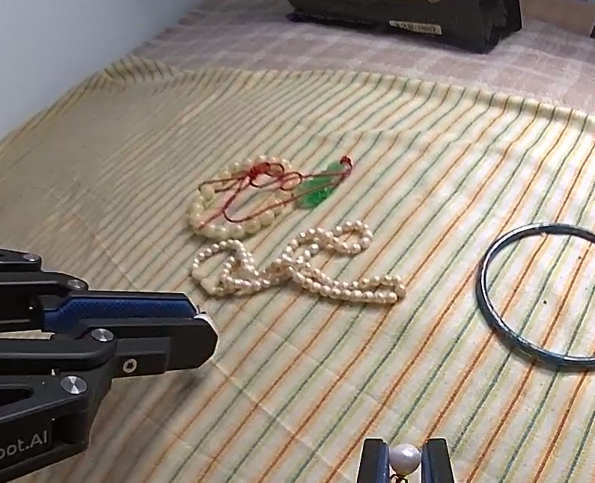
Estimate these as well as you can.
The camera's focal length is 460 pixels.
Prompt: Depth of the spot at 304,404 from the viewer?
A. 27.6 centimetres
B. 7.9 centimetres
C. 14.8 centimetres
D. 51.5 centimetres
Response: C. 14.8 centimetres

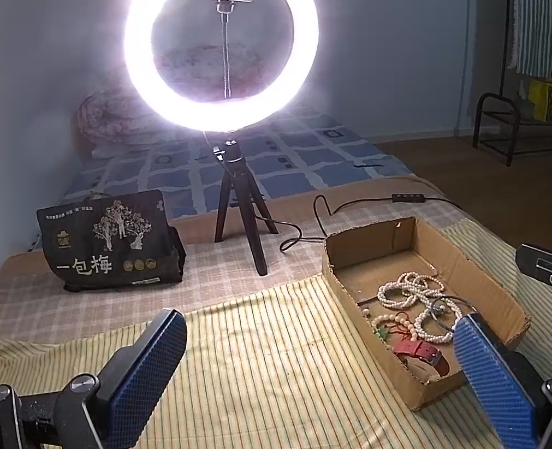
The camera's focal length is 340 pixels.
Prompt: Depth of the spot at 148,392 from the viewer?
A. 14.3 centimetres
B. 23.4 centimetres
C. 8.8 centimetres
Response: C. 8.8 centimetres

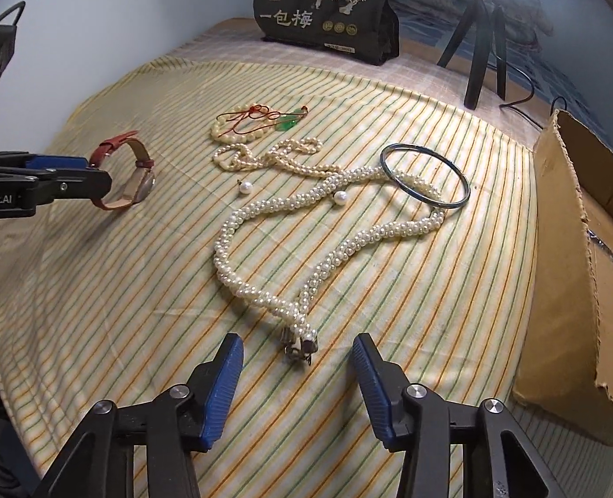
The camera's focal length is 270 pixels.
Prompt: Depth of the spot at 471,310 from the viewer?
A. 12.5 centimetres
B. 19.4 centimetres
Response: A. 12.5 centimetres

